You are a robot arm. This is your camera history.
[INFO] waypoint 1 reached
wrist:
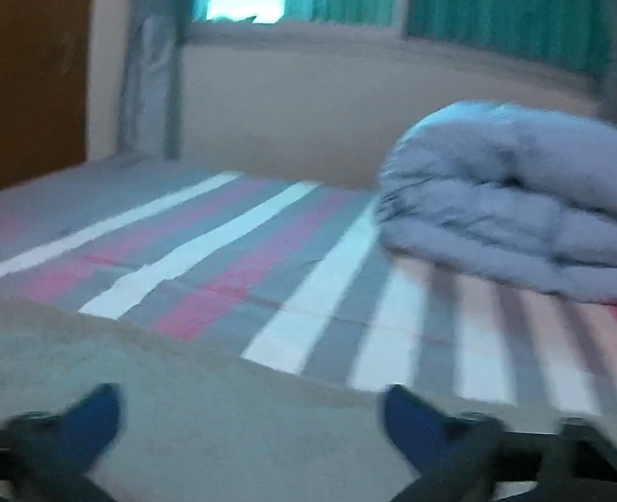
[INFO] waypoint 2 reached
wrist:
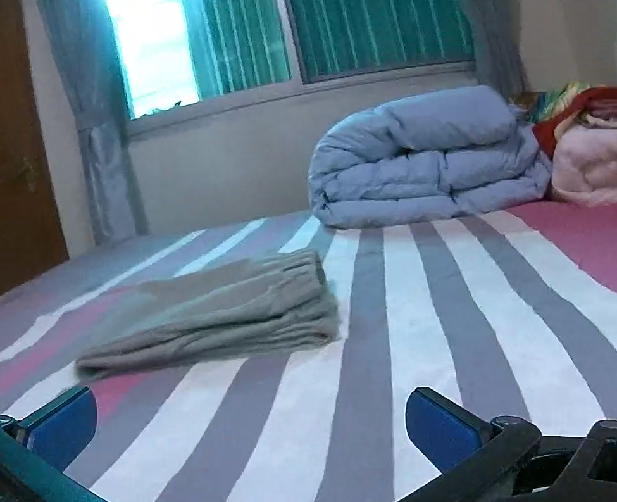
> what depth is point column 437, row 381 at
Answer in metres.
~0.35 metres
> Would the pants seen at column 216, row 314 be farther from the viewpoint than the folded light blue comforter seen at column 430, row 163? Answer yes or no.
no
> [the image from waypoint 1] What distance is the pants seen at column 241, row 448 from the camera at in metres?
~0.32 metres
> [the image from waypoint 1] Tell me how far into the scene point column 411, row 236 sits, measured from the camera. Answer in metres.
~0.71 metres
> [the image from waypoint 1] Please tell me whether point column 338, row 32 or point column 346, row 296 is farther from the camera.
point column 338, row 32
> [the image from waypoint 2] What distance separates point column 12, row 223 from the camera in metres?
~2.05 metres
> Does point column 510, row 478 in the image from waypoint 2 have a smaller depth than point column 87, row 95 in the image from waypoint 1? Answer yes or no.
yes
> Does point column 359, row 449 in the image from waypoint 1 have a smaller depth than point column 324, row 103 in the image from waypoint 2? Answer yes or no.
yes
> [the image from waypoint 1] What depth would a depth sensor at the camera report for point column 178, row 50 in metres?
~1.58 metres
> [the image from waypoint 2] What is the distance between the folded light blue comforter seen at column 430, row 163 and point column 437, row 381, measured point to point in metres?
~0.70 metres
